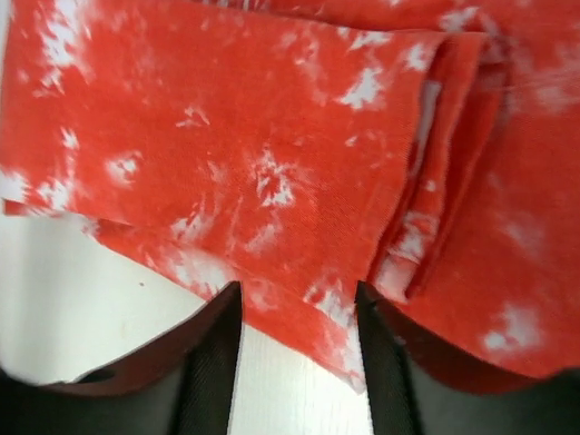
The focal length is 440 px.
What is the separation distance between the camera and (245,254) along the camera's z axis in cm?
26.7

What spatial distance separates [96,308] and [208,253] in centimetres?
15.5

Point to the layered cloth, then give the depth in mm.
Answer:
(283,154), 252 mm

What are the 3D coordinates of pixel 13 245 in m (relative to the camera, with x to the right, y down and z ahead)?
(-0.276, 0.028, 0.440)

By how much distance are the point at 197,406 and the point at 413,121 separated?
15.9cm

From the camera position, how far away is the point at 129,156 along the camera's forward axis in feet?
1.009

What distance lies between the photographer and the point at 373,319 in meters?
0.115

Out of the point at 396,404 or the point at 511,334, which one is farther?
the point at 511,334

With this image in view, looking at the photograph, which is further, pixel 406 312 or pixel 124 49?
pixel 124 49

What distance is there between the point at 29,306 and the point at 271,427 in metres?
0.284

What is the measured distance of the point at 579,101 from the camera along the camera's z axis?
7.28 inches

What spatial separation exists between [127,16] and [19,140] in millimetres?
128

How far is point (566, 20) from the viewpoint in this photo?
0.184m

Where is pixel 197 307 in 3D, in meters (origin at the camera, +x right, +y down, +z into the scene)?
(-0.068, 0.067, 0.320)

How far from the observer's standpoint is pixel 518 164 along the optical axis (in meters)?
0.199

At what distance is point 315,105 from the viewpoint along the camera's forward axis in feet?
0.776

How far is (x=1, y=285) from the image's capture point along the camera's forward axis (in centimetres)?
45.0

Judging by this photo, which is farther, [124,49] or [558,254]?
[124,49]
